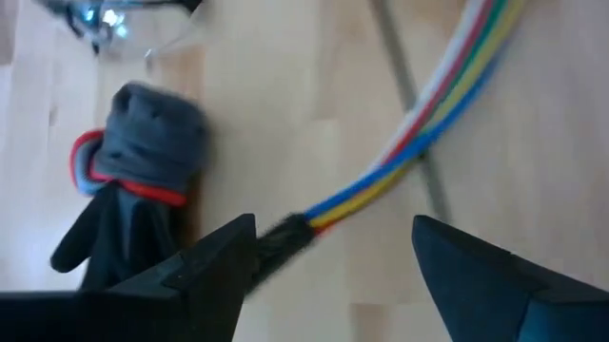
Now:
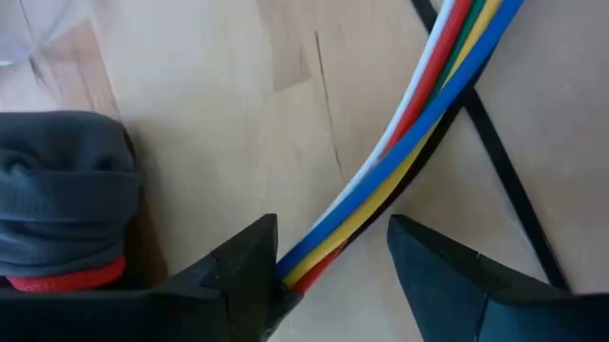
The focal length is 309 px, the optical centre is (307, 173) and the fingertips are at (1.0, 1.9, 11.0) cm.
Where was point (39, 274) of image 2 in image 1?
[140, 181]
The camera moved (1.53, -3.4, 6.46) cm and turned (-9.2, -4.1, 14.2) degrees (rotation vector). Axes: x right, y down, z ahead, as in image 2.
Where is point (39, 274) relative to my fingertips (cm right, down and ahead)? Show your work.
In image 1: (140, 181)
Lens distortion: small
With the camera's turn undone = (140, 181) rotated by (9.2, 4.1, -14.2) degrees = (168, 169)
Disparity in x = 168 - 39 = 129 px
Pixels from centre = 168 - 307 = -139 px
Depth = (focal length * move right - pixels from centre * move ahead) / disparity = (309 * 1.53 - (-139) * 6.46) / 129 = (472.77 - (-897.94)) / 129 = 1370.71 / 129 = 10.6 cm
Right of the camera = (x - centre x) * depth / focal length = (39 - 307) * 10.6 / 309 = -9.2 cm
Down from the camera = (y - centre y) * depth / focal length = (274 - 173) * 10.6 / 309 = 3.5 cm
Offset = (right, down, depth) - fingertips = (-9.2, 3.5, 10.6) - (1.0, 1.9, 11.0) = (-10.2, 1.6, -0.4) cm
Between the fingers? no
